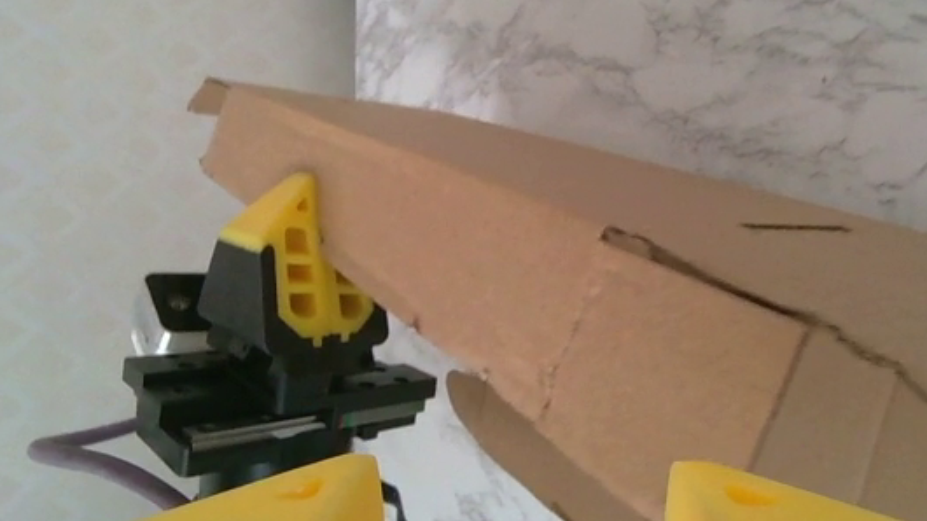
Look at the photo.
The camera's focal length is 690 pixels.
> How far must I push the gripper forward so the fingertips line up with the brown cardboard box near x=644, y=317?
1.8 inches
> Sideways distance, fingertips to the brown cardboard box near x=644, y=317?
0.9 inches to the right
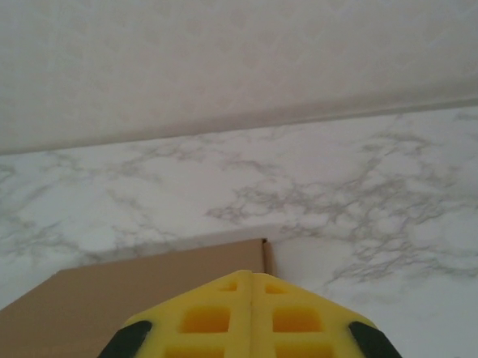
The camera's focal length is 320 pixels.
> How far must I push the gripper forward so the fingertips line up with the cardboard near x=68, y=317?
5.7 inches
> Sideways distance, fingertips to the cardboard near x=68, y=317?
6.9 inches to the left
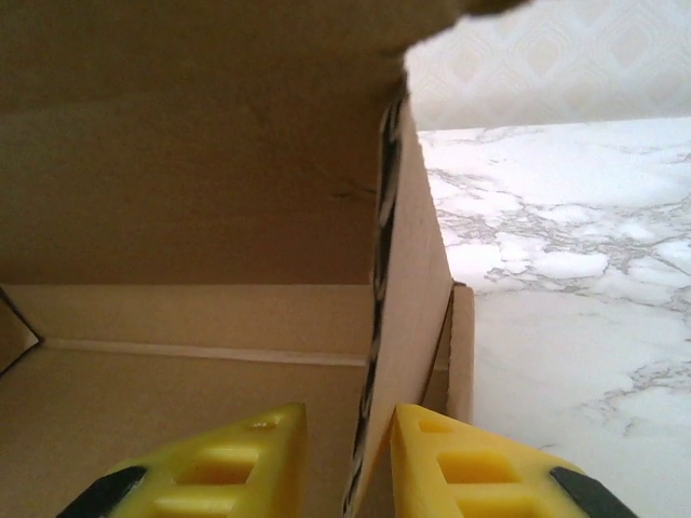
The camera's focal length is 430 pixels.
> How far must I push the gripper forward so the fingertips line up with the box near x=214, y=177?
1.7 inches
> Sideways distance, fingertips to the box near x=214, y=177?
1.4 inches to the left
